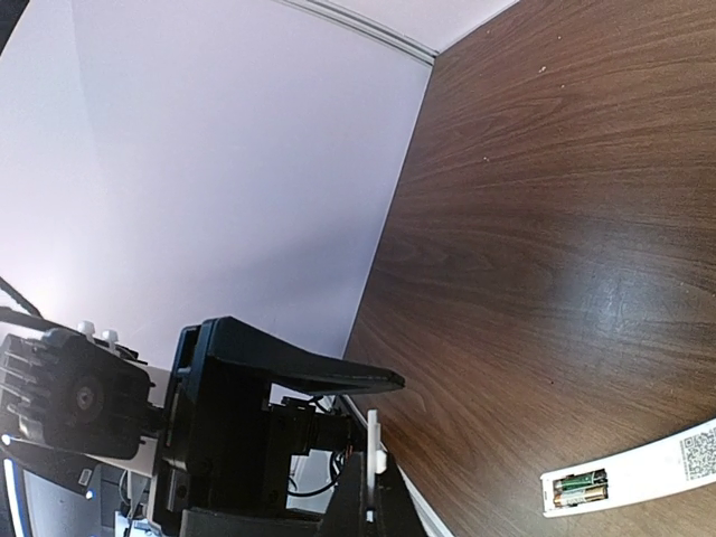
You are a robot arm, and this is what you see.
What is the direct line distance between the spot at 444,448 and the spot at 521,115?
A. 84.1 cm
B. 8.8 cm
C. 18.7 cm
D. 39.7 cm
D
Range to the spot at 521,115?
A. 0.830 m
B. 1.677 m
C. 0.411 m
C
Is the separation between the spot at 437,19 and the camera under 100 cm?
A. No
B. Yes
B
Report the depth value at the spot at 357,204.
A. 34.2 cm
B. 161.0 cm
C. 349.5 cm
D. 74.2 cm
D
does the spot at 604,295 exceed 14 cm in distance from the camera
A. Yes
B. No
A
